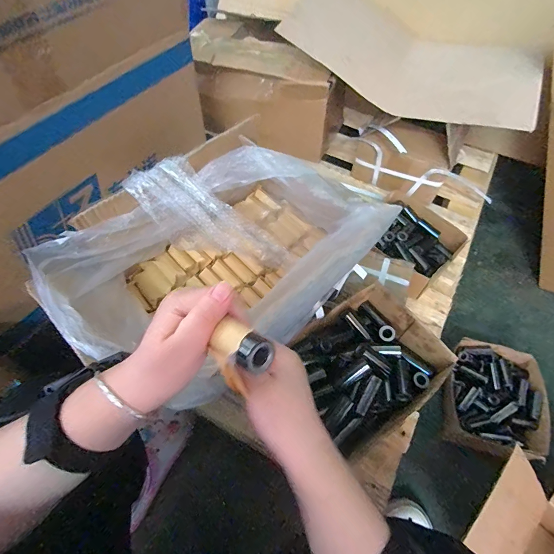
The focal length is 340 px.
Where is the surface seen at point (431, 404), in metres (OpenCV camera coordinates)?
(0.316, 0.262, 0.689)

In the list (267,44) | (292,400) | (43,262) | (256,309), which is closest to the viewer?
(292,400)

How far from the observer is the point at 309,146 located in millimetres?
823

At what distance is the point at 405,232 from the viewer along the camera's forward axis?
688 millimetres

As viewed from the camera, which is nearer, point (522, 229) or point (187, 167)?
point (187, 167)

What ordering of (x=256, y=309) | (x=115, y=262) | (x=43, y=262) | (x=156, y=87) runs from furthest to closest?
(x=156, y=87) > (x=115, y=262) > (x=43, y=262) > (x=256, y=309)

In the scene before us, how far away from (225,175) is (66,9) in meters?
0.263

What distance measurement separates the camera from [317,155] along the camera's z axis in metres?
0.846

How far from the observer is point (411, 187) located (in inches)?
31.17

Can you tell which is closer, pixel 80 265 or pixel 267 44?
pixel 80 265

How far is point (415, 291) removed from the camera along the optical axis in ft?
2.156

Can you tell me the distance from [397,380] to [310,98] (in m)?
0.619

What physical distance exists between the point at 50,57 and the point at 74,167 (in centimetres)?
14.9

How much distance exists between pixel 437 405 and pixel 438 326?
0.531 ft

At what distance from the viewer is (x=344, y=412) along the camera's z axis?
0.407 metres

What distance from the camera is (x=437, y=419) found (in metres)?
0.674

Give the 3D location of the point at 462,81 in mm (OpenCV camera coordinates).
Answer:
(408, -432, 741)

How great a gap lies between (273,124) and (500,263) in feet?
2.209

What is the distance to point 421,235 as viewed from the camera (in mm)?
691

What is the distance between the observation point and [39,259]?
391mm

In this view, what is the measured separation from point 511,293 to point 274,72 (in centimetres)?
77.7

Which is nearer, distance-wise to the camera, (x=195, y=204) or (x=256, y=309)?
(x=256, y=309)

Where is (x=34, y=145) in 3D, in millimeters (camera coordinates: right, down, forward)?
(-326, -177, 452)
